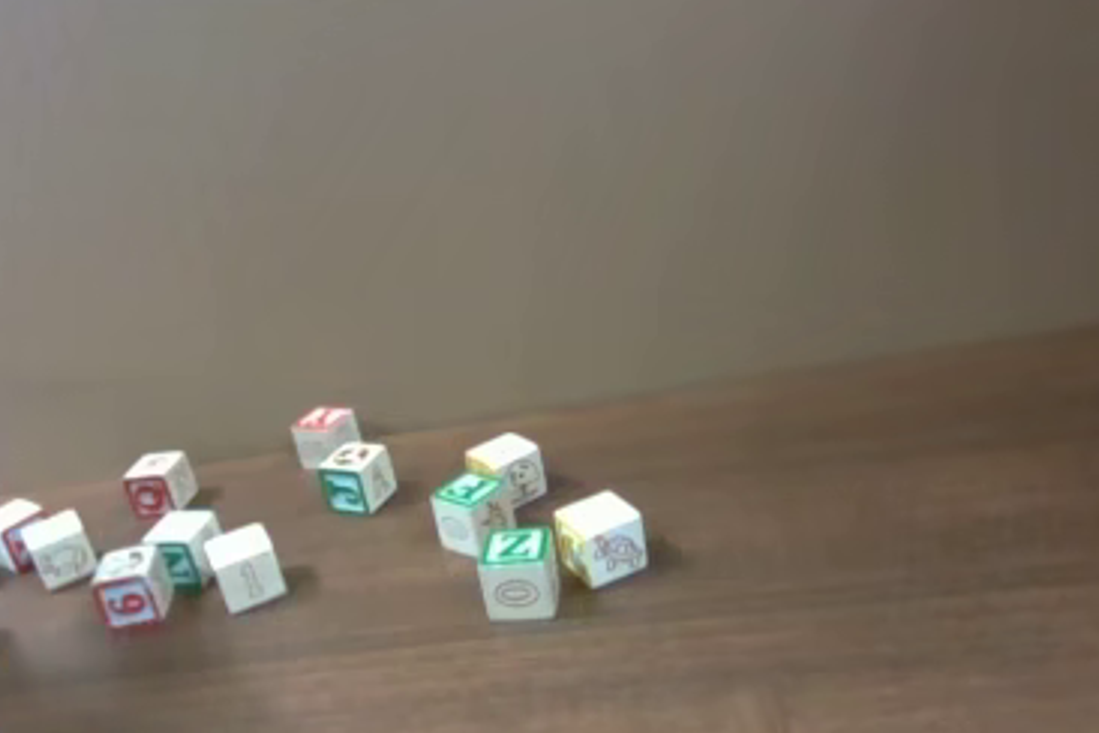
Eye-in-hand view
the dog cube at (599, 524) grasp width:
1.5 in
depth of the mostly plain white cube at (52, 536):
20.9 in
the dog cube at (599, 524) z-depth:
17.3 in
